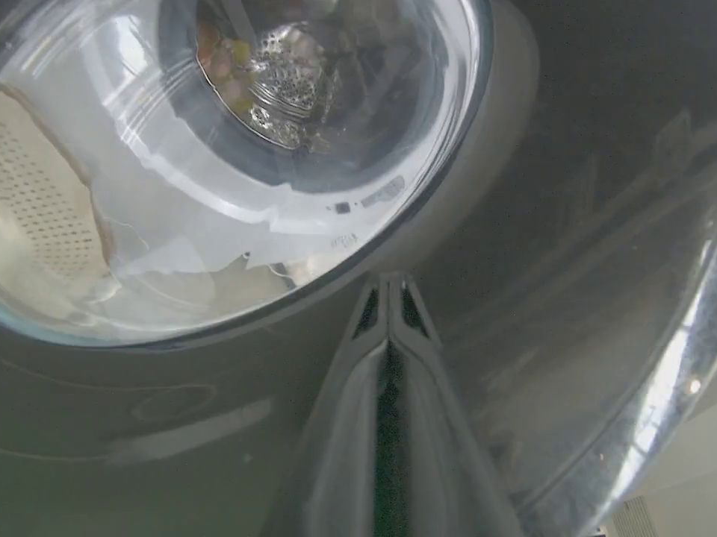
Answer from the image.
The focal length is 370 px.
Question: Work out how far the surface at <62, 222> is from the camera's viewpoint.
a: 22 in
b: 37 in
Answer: a

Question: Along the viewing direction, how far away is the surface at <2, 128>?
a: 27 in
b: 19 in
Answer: b

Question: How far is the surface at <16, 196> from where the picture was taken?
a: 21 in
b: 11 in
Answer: a

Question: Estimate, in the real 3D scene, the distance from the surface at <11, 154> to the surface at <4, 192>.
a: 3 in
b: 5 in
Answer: a

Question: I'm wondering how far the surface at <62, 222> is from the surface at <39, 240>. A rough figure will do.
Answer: 2 in

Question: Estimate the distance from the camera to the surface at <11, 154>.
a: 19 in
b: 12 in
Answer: a

